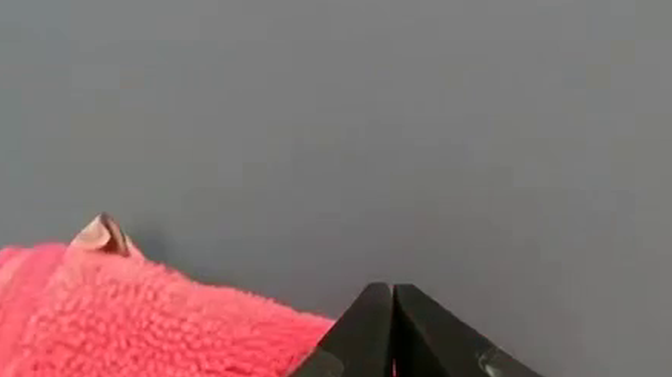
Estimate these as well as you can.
viewer distance to pixel (608, 267)	15.6 centimetres
sensor-to-pixel (576, 317) distance	15.2 centimetres
measured distance pixel (511, 190) to pixel (553, 359)	5.4 centimetres
pixel (553, 359) depth estimate	14.9 centimetres
